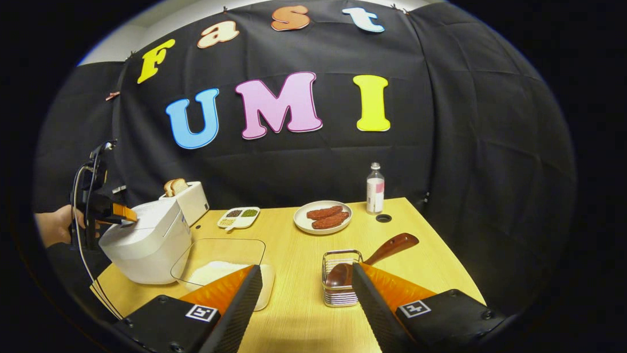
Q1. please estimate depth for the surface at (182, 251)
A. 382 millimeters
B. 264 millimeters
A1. A

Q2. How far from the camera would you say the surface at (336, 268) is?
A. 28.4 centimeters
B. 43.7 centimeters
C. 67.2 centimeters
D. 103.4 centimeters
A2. A

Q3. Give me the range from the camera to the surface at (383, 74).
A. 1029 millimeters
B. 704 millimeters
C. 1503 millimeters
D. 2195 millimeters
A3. B

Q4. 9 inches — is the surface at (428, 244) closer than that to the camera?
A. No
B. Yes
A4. A

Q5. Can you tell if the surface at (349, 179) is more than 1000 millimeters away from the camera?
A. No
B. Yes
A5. A

